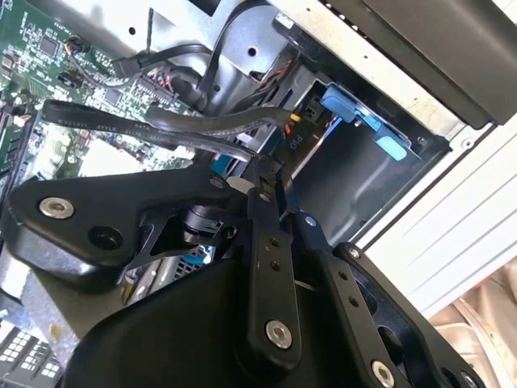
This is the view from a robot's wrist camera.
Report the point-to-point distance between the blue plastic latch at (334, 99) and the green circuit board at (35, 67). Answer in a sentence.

The blue plastic latch at (334, 99) and the green circuit board at (35, 67) sit about 0.262 metres from each other.

